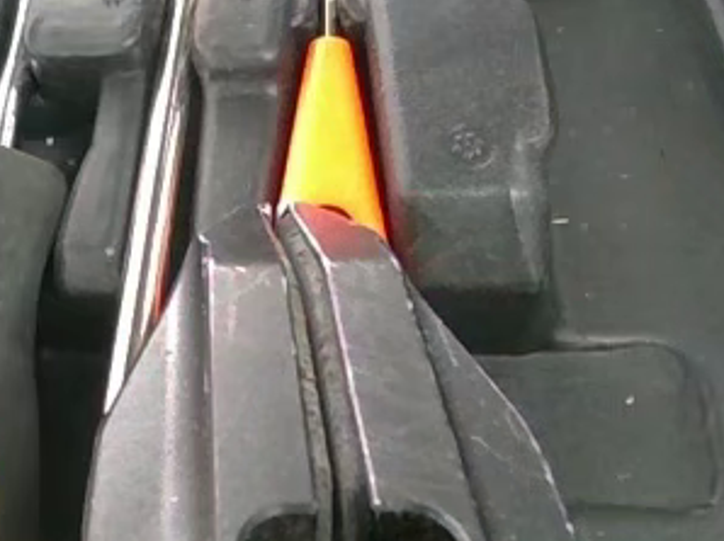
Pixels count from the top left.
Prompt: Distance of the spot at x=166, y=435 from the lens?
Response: It's about 6.4 centimetres away.

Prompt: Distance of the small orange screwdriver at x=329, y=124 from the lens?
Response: It's about 11.2 centimetres away.

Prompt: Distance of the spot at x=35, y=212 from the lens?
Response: It's about 10.8 centimetres away.

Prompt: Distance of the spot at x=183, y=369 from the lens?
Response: It's about 6.9 centimetres away.

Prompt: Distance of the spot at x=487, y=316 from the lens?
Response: It's about 11.1 centimetres away.

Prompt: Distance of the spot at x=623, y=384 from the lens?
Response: It's about 11.4 centimetres away.

